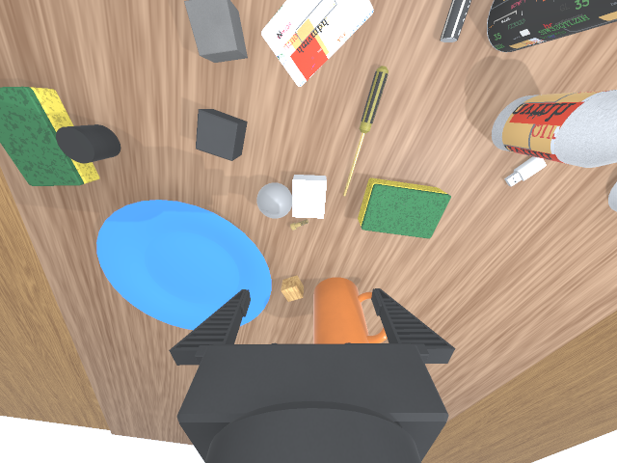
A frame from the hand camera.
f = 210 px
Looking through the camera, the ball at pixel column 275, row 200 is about 0.230 m away.
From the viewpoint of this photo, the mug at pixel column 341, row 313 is 0.273 m away.
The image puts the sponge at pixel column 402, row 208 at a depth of 0.242 m.
